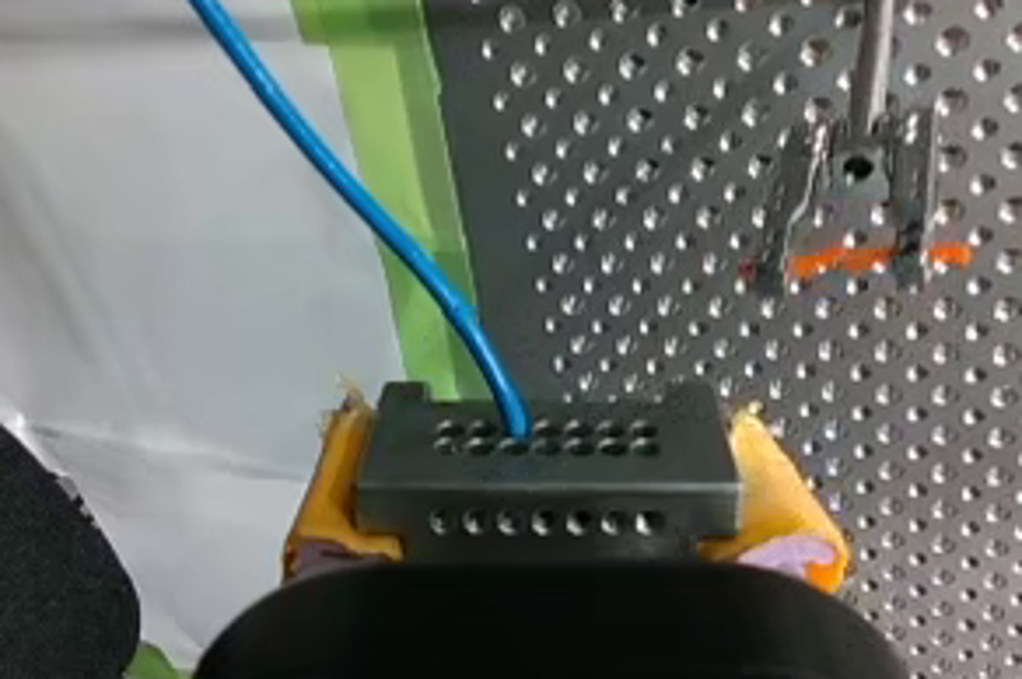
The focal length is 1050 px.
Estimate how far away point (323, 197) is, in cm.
43.6
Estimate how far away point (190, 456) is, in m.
0.587
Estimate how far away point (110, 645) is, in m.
0.703
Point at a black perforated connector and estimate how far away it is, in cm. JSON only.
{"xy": [547, 453], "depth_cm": 11.8}
